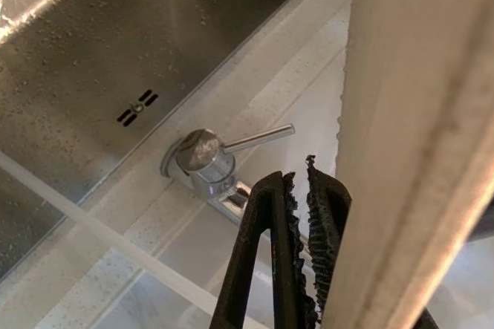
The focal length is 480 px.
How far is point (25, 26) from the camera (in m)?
0.517
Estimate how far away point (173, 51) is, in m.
0.523
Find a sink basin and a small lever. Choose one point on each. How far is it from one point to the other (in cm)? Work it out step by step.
Sink basin: at (62, 58), depth: about 50.9 cm
Small lever: at (279, 132), depth: about 43.7 cm
Difference across the image: about 24.5 cm
Depth difference = 50.9 - 43.7 = 7.2 cm
Distance = sqrt(difference across the image^2 + depth difference^2) = sqrt(24.5^2 + 7.2^2) = 25.5 cm
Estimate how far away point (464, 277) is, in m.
0.544
